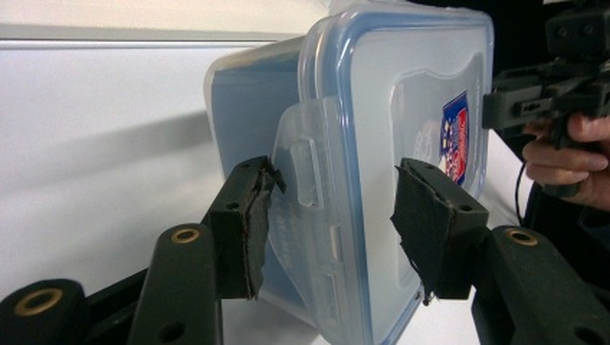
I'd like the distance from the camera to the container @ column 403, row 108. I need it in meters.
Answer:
Close to 0.13m.
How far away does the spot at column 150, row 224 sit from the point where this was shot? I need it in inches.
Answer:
Around 6in.
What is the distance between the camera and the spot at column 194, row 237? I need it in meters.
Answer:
The camera is 0.07m from the spot at column 194, row 237.
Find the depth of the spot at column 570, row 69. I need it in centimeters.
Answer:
Estimated at 24cm.
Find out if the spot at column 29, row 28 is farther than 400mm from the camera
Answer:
no
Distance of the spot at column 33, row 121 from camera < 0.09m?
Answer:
no
